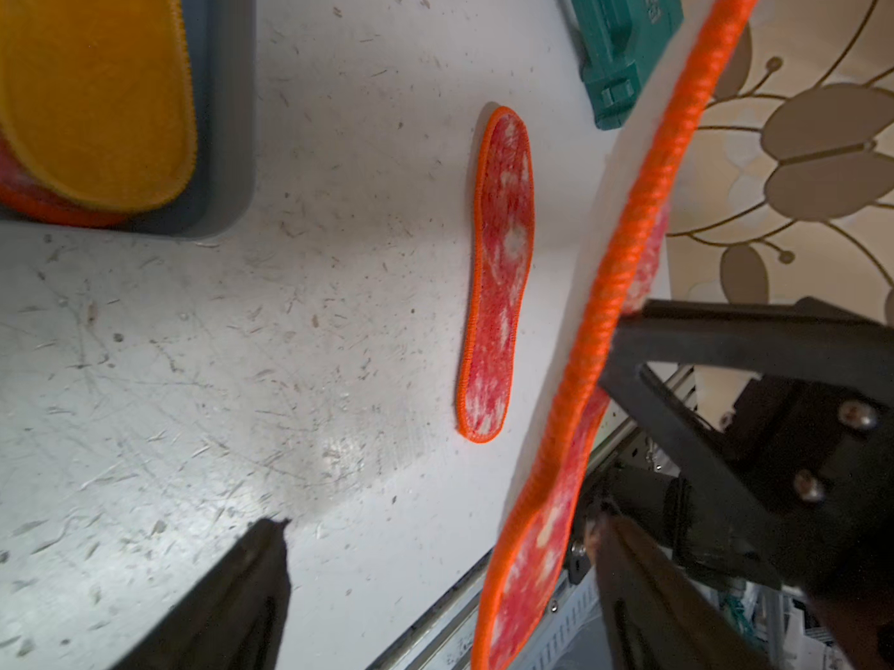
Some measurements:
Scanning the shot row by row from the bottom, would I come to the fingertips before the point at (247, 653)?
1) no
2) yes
1)

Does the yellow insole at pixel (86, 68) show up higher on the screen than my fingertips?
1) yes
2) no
1)

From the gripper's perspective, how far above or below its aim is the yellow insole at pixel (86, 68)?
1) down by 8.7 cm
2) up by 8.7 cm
2)

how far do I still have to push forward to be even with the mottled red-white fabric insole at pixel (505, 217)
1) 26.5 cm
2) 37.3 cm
1)

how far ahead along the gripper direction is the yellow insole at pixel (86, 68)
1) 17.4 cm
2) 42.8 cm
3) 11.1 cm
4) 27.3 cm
3)

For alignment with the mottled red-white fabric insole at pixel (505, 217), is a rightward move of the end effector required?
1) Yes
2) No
1)

